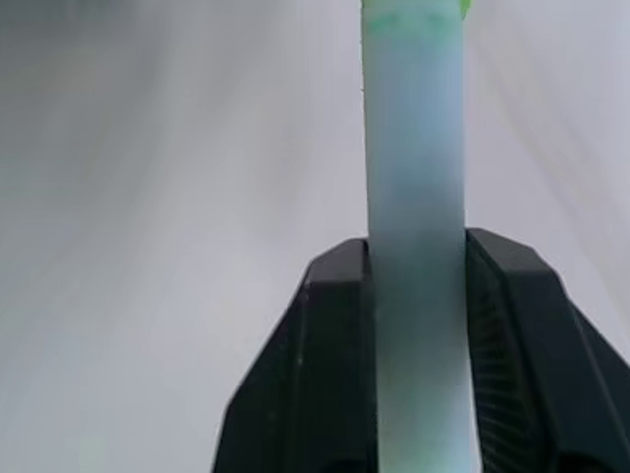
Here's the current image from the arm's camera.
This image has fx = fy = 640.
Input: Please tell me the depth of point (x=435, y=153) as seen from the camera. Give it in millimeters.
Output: about 88 millimeters
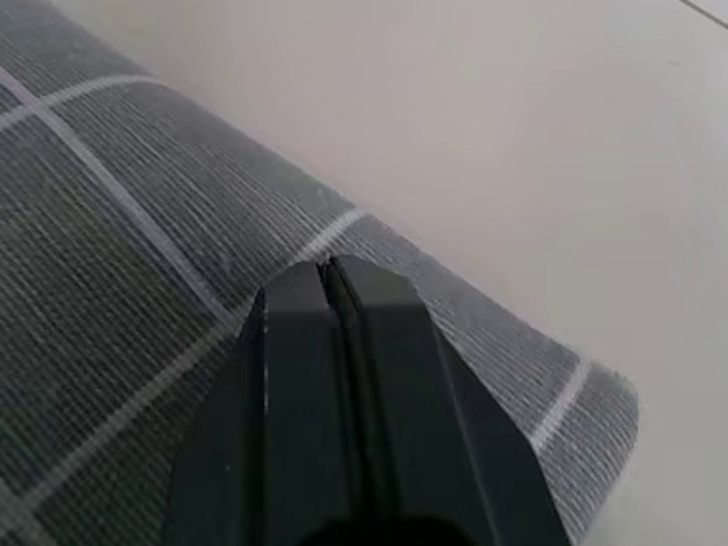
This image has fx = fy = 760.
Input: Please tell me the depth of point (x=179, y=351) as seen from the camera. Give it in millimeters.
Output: about 91 millimeters
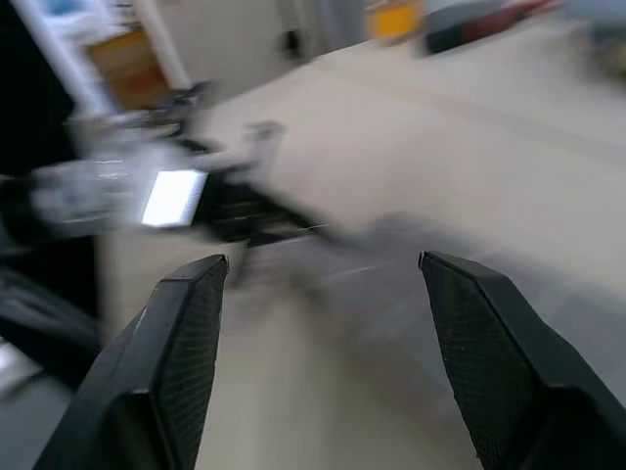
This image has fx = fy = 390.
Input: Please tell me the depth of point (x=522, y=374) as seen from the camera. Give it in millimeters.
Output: about 59 millimeters
